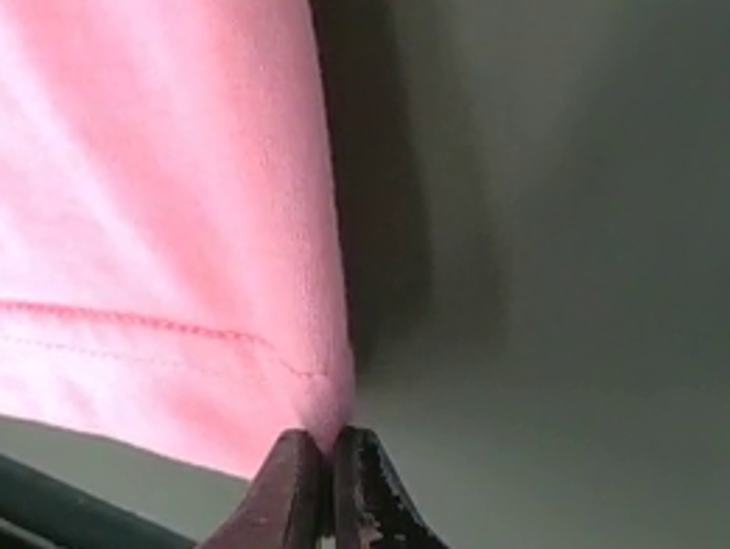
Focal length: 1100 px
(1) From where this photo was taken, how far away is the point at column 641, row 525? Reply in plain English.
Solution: The point at column 641, row 525 lies at roughly 15.4cm from the camera.
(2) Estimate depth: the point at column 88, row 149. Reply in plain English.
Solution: The camera is separated from the point at column 88, row 149 by 15.0cm.
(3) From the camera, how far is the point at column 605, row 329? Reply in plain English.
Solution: The range from the camera to the point at column 605, row 329 is 14.2cm.
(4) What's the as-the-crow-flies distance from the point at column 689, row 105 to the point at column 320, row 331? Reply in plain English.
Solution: distance from the point at column 689, row 105 to the point at column 320, row 331 is roughly 5.4cm
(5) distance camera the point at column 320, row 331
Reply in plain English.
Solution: The estimated depth of the point at column 320, row 331 from the camera is 14.4cm.
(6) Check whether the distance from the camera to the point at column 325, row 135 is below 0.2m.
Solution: Yep
